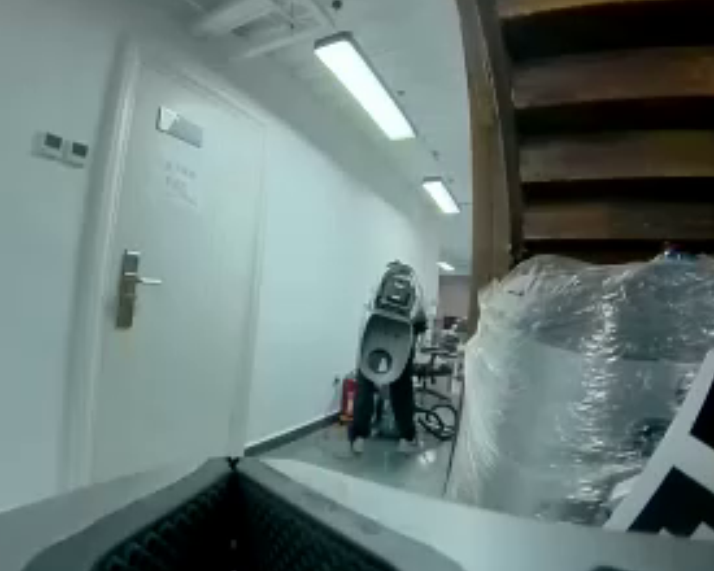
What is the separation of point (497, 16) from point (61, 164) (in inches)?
65.15

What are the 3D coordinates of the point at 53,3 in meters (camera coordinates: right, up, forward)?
(-1.191, 1.231, 1.090)

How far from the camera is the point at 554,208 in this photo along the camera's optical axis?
166.5cm

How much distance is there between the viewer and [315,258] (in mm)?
3196

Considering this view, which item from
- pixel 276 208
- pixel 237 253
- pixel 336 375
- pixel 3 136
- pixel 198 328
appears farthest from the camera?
pixel 336 375

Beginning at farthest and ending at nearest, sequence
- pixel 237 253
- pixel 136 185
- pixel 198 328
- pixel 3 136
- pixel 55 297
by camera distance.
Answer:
1. pixel 237 253
2. pixel 198 328
3. pixel 136 185
4. pixel 55 297
5. pixel 3 136

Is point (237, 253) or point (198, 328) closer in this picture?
point (198, 328)

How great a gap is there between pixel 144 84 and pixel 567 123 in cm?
183.8

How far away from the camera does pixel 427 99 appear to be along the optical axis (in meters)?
3.25

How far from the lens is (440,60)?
270.2 cm

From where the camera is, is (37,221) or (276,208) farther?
(276,208)

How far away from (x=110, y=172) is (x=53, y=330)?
0.74 m

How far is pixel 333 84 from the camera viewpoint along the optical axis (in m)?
3.06

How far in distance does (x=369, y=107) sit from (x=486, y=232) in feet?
4.55

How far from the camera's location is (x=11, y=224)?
41.70 inches

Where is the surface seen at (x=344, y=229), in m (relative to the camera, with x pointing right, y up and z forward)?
(-0.110, 0.518, 3.680)

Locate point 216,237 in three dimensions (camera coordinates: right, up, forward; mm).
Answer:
(-788, 278, 2126)

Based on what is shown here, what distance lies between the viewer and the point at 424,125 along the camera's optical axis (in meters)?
3.72

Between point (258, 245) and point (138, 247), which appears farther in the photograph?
point (258, 245)

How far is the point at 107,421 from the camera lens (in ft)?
4.90

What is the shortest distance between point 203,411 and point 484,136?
2.07 meters

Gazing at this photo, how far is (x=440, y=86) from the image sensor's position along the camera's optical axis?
3.04 metres

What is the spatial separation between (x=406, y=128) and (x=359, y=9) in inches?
39.44
